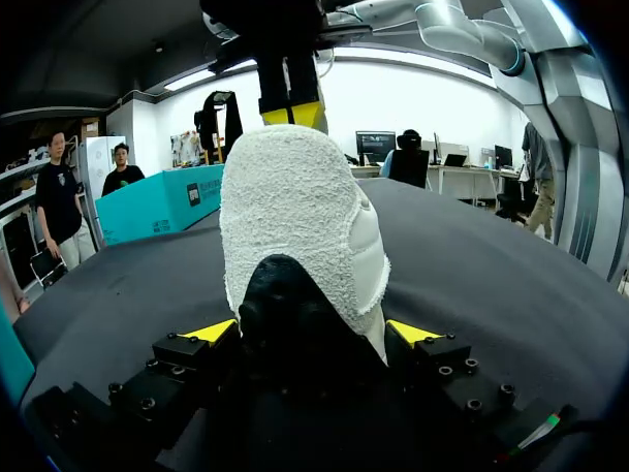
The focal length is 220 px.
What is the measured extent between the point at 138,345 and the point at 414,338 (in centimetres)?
18.7

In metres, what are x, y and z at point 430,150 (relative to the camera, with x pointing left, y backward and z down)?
(-1.753, -2.799, -1.311)

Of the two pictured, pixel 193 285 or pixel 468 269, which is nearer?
pixel 468 269

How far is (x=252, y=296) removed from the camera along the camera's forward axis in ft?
0.244

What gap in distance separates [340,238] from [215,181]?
65.4 centimetres

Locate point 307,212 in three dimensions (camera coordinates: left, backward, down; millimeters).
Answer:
(2, -75, -8)

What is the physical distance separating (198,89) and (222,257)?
12.648 ft

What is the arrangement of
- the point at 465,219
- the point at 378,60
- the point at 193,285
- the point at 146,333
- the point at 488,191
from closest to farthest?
the point at 146,333 < the point at 193,285 < the point at 465,219 < the point at 378,60 < the point at 488,191

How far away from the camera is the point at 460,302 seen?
0.135 meters

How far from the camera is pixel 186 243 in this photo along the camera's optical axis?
33.5cm

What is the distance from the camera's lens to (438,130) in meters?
2.873

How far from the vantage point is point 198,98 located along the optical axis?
2686 millimetres

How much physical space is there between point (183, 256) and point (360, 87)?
136.03 inches

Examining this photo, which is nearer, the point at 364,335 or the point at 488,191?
the point at 364,335

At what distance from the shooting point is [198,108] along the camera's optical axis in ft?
9.018

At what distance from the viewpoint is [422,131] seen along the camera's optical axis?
9.499 feet

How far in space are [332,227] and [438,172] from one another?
136.02 inches

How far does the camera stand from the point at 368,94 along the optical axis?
2.740 meters

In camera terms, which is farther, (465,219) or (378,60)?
(378,60)

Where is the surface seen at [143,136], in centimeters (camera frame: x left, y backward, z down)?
(281.5, -248.4, -166.1)

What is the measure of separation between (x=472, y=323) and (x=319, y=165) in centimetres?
14.1

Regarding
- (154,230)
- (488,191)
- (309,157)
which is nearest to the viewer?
(309,157)

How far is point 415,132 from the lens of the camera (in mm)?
1945
